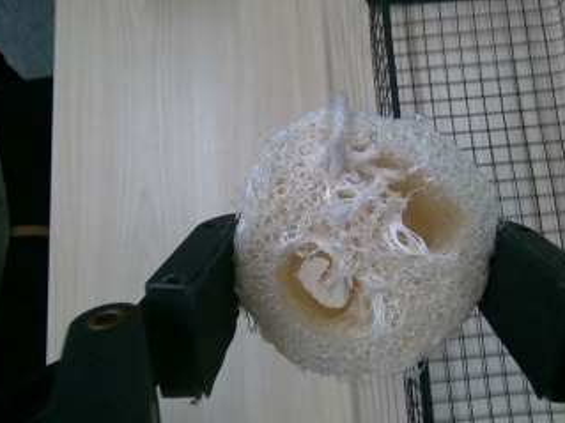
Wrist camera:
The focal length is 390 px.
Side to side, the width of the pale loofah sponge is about 0.05 m.
